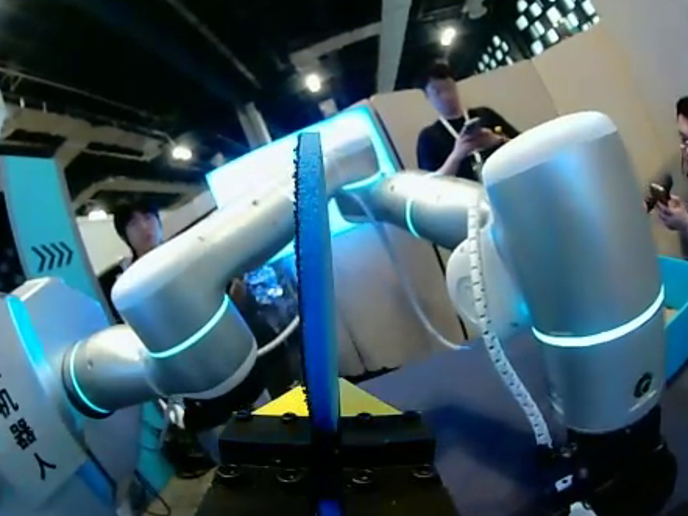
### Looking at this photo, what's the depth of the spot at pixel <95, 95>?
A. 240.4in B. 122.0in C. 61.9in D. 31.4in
B

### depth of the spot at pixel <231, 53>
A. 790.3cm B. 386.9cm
B

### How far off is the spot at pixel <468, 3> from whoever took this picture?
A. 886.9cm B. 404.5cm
B

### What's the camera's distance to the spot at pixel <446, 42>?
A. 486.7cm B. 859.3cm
A

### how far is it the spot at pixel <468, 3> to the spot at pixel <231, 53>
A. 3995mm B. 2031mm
A

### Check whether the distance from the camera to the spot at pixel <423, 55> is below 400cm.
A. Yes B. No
B

